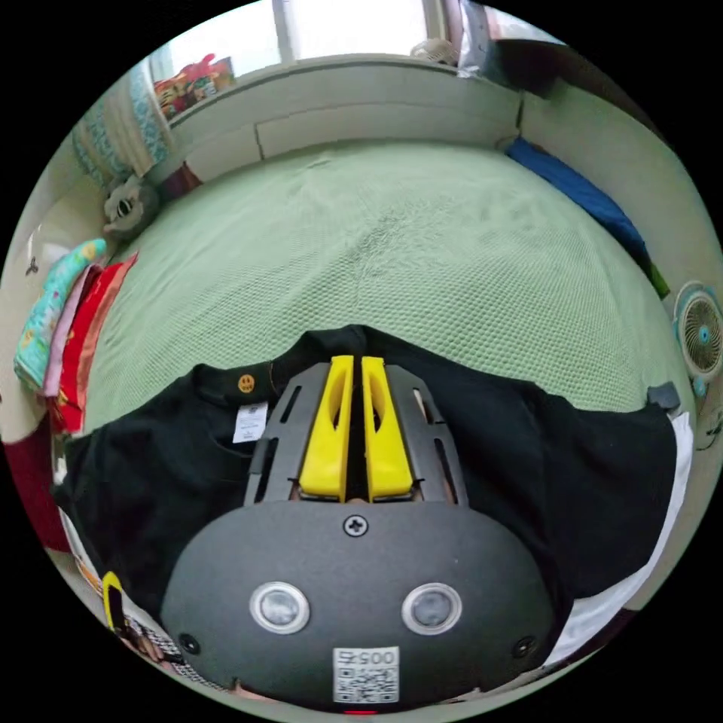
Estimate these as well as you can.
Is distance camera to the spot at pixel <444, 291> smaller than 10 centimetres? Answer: no
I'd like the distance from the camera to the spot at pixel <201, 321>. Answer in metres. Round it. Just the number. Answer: 0.27
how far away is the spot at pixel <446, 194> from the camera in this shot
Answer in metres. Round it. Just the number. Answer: 0.37
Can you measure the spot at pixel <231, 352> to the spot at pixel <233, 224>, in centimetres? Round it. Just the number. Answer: 37
